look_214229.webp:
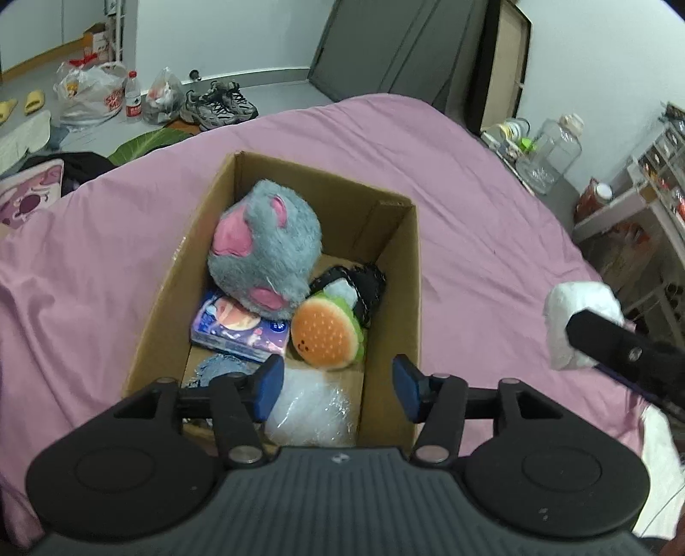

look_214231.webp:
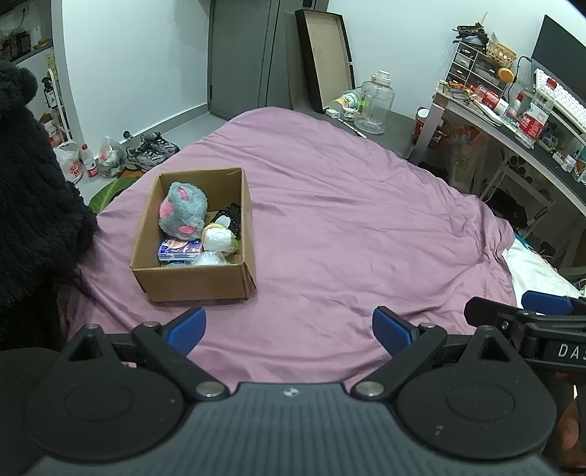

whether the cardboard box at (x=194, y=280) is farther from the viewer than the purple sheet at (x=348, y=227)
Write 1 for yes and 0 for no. 0
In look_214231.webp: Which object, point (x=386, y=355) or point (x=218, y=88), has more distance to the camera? point (x=218, y=88)
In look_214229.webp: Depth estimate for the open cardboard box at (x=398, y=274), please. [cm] 23 cm
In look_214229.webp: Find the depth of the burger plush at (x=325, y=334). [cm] 22 cm
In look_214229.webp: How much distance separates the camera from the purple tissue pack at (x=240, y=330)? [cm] 21 cm
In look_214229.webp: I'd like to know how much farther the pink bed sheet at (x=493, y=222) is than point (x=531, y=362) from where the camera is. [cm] 12 cm
